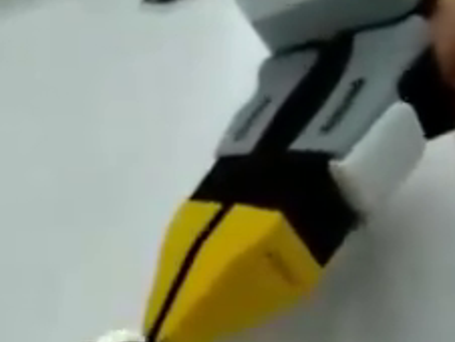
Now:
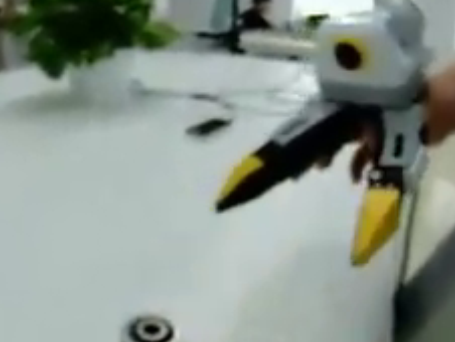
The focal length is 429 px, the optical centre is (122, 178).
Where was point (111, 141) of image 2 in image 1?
[46, 21]
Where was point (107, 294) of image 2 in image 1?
[43, 275]
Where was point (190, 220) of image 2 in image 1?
[169, 116]
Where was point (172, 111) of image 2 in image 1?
out of view
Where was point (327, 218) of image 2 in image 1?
hidden
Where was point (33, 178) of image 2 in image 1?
out of view
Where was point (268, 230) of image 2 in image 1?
hidden
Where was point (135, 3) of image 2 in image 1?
out of view
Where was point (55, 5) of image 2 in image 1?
out of view
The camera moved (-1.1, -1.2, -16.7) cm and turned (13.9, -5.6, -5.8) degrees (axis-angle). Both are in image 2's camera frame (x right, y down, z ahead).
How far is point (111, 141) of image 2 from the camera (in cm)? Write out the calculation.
Same point in image 1: (46, 21)
Lens distortion: too large to triangulate
Depth by eye ~ 69.1 cm
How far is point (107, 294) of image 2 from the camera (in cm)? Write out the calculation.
Same point in image 1: (43, 275)
Lens distortion: small
Corrected for the turn = (43, 275) rotated by (-13.9, 5.6, 5.8) degrees = (65, 383)
Parallax in y = 383 - 294 = 89 px
Pixels from centre = 383 - 178 = 205 px
Depth = (focal length * move down - pixels from centre * move ahead) / parallax = (429 * (-1.2) - 205 * (-16.7)) / 89 = (-514.8 - (-3423.5)) / 89 = 2908.7 / 89 = 32.7 cm
